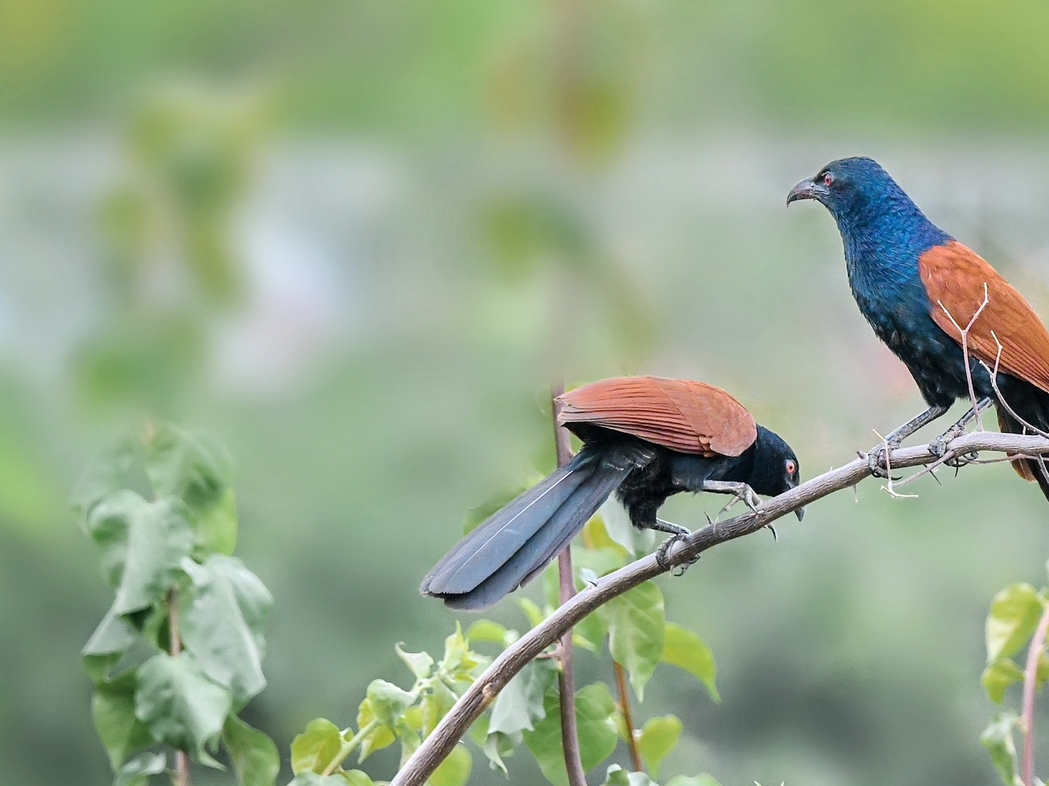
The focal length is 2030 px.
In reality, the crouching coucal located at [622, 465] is 0.14 meters wide.
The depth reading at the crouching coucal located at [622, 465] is 1.52 meters.
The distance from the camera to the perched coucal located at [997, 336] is 1.60 meters.
